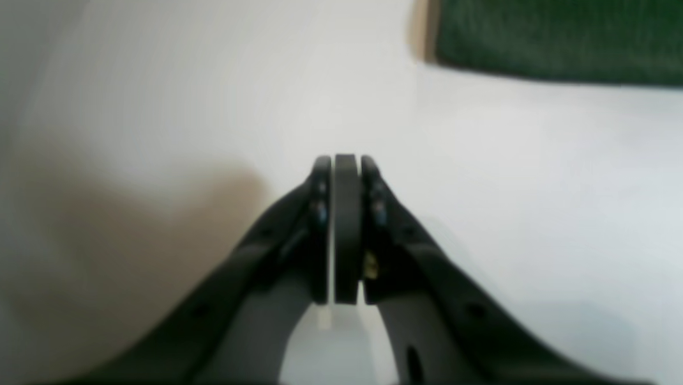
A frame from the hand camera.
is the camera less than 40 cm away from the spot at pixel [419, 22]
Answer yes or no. yes
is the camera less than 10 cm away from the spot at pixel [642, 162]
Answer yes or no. no
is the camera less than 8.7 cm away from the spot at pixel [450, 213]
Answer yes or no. no
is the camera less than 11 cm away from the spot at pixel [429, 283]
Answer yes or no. yes
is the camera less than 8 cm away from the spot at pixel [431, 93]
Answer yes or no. no
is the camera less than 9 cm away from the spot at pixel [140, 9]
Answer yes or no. no
